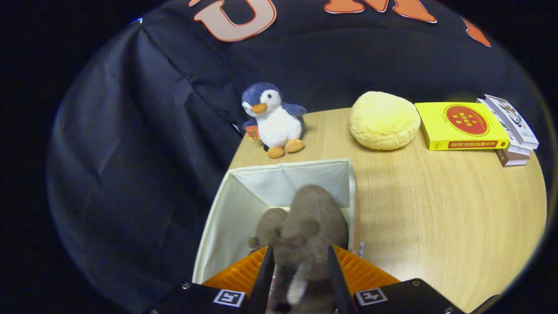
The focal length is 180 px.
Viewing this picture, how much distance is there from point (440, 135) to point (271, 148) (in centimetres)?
44.9

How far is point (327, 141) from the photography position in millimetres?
478

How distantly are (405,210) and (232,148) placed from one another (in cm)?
88.5

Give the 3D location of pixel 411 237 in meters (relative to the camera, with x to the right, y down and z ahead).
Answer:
(0.236, 0.160, 0.218)

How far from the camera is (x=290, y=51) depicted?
510mm

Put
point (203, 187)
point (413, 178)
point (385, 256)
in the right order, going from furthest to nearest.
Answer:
point (203, 187) → point (413, 178) → point (385, 256)

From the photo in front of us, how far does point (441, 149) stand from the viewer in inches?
11.31

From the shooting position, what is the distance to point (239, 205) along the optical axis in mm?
283

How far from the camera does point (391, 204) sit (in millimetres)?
282

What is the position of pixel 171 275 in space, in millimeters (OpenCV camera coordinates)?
(-541, 585, 517)

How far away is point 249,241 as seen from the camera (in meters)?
0.282

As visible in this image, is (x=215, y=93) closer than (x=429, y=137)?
No

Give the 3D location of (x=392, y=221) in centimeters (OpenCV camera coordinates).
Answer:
(21.1, 13.5, 25.8)

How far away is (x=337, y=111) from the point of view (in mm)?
547

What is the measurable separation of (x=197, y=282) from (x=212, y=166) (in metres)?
0.816

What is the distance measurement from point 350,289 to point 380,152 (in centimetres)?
39.1

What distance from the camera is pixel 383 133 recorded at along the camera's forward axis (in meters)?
0.316

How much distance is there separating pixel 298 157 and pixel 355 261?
1.298ft

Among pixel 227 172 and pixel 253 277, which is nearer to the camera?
pixel 253 277

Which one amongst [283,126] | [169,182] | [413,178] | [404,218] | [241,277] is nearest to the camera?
[241,277]

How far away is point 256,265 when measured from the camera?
10.0 centimetres

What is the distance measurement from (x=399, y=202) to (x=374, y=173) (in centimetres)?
9.7

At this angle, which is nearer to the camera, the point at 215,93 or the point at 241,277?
the point at 241,277
